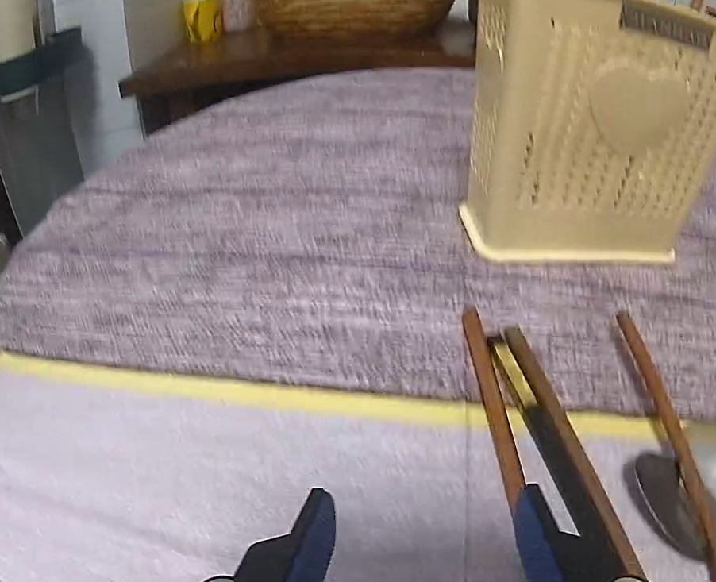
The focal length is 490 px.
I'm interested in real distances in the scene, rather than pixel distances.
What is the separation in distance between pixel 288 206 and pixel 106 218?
0.454ft

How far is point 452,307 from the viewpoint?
0.23 m

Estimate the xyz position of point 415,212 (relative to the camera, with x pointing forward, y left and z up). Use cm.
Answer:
(29.9, -3.5, 4.9)

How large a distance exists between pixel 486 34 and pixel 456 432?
0.19 metres

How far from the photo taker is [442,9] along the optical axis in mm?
779

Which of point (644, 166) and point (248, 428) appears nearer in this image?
point (248, 428)

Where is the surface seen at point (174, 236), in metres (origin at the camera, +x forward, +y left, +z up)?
(0.293, 0.116, 0.037)

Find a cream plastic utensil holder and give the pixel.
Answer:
(592, 118)

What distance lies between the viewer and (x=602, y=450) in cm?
16.5

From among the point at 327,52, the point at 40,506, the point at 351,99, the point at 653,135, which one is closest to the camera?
the point at 40,506

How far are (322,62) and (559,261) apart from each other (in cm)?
61.3

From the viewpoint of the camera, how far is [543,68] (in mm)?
187

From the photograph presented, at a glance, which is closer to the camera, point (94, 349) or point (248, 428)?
point (248, 428)

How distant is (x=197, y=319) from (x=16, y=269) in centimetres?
17.6

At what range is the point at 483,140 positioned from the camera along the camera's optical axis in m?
0.24

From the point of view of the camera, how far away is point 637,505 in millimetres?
145

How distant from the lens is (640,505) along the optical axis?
0.475ft

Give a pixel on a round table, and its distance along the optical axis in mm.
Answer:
(235, 254), 273 mm

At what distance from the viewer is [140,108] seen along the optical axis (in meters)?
0.84
